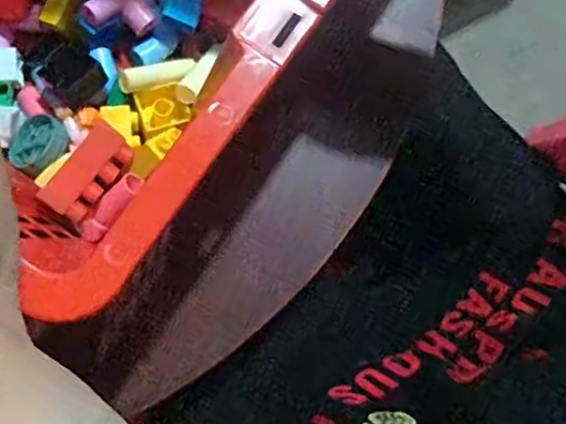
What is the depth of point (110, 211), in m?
0.352
